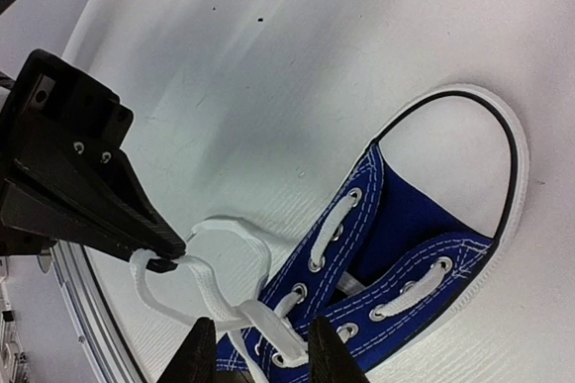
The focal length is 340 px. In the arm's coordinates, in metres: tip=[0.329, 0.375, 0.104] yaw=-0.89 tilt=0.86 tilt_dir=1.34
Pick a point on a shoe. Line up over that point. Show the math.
Shoe: pixel (416, 228)
Spot straight below the gripper: (336, 295)
Gap right in the picture ~ 0.031 m
Gap up in the picture ~ 0.027 m
Picture right, in the arm's axes = (cos(yaw), sin(yaw)) = (cos(-0.89), sin(-0.89)) = (0.629, -0.777)
Picture up, in the arm's axes = (-sin(yaw), cos(yaw)) = (0.777, 0.629)
Move = gap right * picture right + gap up * picture up = 0.031 * (0.629, -0.777) + 0.027 * (0.777, 0.629) = (0.040, -0.007) m
Goal = tip + move = (0.329, 0.375) + (0.040, -0.007) = (0.369, 0.368) m
Distance to move = sqrt(0.040**2 + (-0.007)**2) = 0.041 m
Already lined up (within 0.02 m)? 0.041 >= 0.02, so no
